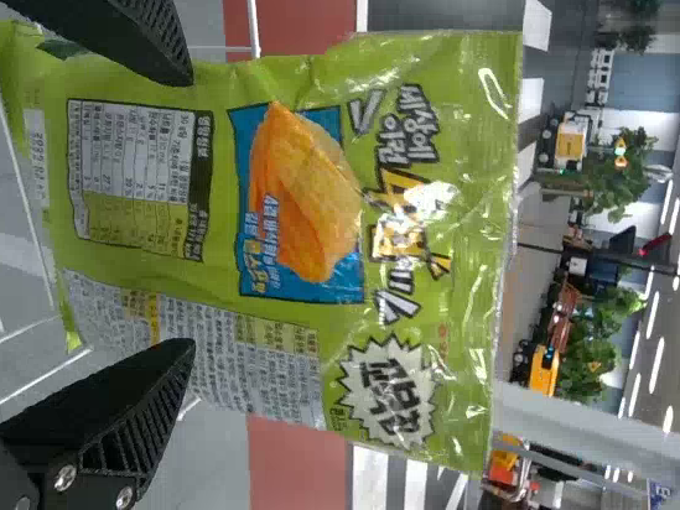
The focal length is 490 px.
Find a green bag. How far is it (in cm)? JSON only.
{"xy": [299, 190], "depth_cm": 16.9}
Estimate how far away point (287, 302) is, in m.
0.182
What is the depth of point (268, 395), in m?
0.196
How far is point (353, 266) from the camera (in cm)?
17.4
